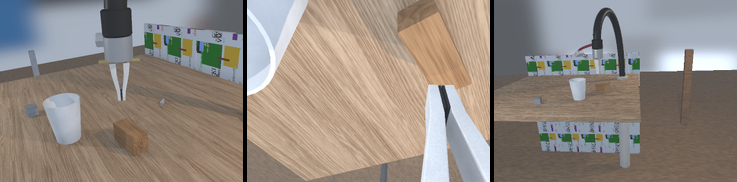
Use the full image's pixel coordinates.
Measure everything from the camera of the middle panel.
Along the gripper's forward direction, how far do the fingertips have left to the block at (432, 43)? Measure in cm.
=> approximately 6.8 cm
